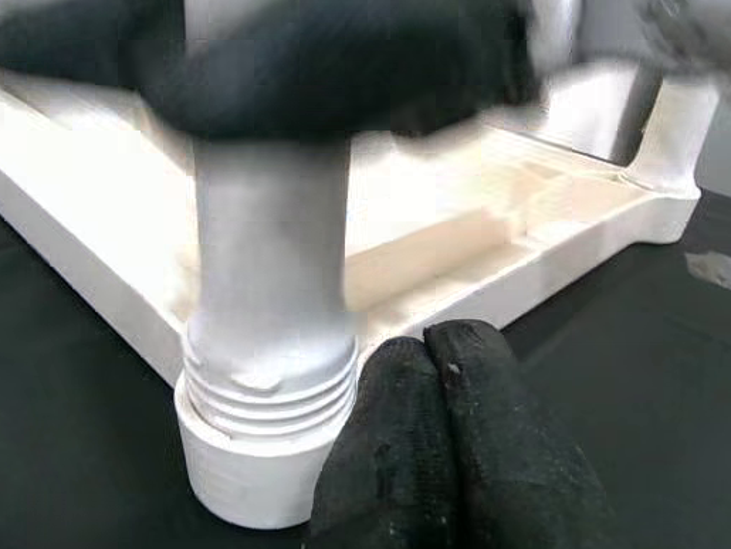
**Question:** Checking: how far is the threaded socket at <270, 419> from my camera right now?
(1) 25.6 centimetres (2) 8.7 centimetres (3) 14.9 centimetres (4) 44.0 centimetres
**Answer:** (3) 14.9 centimetres

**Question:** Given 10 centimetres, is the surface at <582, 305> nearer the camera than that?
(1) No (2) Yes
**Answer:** (1) No

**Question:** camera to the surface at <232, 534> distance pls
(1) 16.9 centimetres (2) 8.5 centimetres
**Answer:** (1) 16.9 centimetres

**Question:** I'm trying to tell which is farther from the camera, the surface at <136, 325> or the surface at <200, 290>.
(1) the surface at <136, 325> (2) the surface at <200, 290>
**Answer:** (1) the surface at <136, 325>

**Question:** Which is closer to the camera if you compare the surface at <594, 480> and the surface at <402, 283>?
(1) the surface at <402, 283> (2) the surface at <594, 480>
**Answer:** (2) the surface at <594, 480>

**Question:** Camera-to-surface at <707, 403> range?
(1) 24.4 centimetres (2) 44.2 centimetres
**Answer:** (1) 24.4 centimetres

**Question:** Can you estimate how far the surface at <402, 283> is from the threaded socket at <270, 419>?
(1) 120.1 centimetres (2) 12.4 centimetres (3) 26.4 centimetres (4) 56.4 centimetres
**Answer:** (2) 12.4 centimetres

